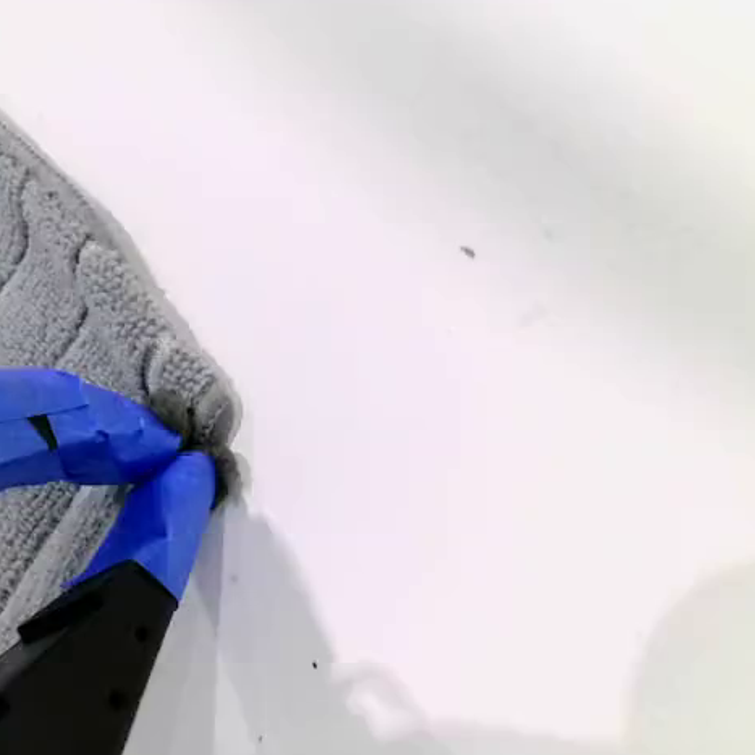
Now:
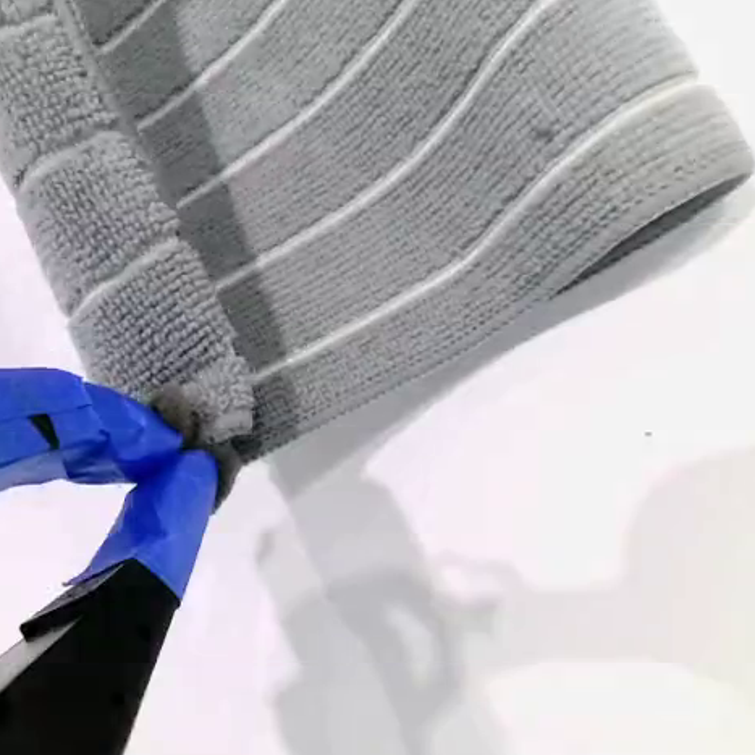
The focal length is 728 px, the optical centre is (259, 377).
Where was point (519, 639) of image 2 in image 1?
out of view
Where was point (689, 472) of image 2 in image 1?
out of view
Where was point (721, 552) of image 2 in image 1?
out of view
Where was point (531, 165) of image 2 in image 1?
out of view
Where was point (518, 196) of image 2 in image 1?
out of view
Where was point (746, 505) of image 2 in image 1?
out of view
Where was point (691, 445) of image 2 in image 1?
out of view
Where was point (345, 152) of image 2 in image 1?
out of view
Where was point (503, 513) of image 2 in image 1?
out of view
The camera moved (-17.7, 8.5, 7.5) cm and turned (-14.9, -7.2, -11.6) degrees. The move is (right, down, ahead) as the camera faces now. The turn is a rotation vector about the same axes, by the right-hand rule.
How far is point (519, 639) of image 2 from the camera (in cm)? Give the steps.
Same point in image 1: out of view, so can't triangulate
Depth by eye ≈ 17.7 cm
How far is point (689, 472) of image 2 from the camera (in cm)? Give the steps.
Same point in image 1: out of view, so can't triangulate
Depth by eye ≈ 15.9 cm
